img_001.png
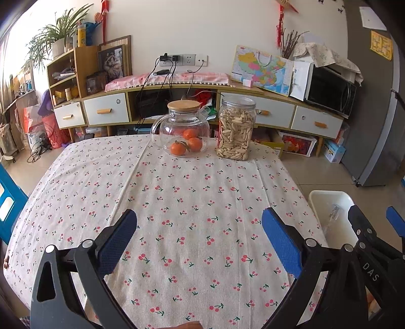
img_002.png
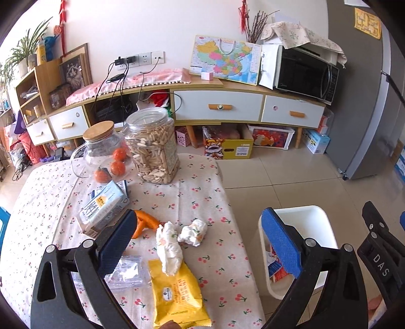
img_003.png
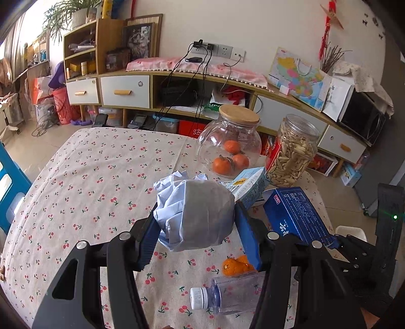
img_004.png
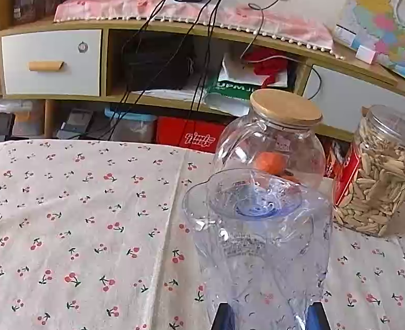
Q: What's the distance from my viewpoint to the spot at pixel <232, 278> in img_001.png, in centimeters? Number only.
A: 18.2
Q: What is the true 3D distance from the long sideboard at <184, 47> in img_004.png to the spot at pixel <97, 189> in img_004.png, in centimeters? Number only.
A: 62.1
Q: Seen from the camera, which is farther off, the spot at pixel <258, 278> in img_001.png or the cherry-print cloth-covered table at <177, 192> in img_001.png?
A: cherry-print cloth-covered table at <177, 192> in img_001.png
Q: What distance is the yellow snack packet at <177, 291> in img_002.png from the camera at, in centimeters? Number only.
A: 16.9
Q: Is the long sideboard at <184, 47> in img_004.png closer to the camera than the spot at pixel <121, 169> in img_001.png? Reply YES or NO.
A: NO
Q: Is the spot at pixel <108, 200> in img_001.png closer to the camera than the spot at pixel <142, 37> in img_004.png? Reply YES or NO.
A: YES
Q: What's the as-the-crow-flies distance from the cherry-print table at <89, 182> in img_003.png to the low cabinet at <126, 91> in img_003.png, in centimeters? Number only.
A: 70.7
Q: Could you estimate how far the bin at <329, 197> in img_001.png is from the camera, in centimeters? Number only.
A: 38.2
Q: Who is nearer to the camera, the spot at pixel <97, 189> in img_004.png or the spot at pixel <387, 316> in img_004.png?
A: spot at pixel <387, 316> in img_004.png
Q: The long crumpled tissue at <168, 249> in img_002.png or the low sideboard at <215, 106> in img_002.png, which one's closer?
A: long crumpled tissue
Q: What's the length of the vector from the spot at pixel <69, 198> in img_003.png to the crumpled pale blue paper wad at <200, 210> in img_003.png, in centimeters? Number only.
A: 29.8
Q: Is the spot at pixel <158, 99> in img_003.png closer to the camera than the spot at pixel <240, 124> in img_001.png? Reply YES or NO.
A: NO
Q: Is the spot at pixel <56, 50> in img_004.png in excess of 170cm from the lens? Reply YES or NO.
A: NO
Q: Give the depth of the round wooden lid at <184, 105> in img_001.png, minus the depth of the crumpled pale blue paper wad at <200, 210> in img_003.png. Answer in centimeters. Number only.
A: 26.1
